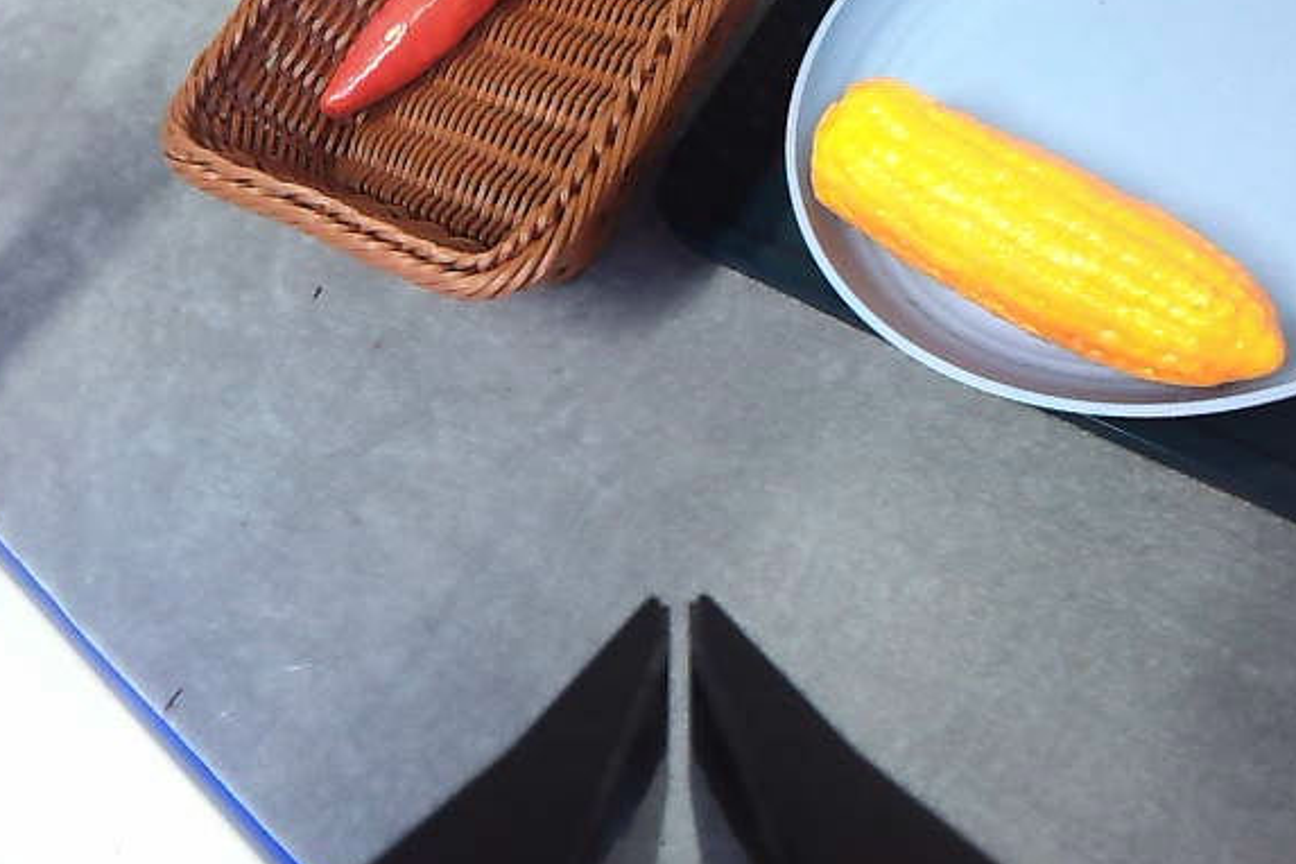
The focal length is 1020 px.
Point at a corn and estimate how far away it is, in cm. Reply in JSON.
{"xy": [1055, 249], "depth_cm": 25.4}
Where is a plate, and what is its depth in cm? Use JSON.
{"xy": [1156, 10], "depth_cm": 31.4}
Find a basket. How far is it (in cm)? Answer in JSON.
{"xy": [478, 182], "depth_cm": 37.5}
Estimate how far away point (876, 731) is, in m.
0.27
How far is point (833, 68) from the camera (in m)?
0.33
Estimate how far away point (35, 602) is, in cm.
38.7
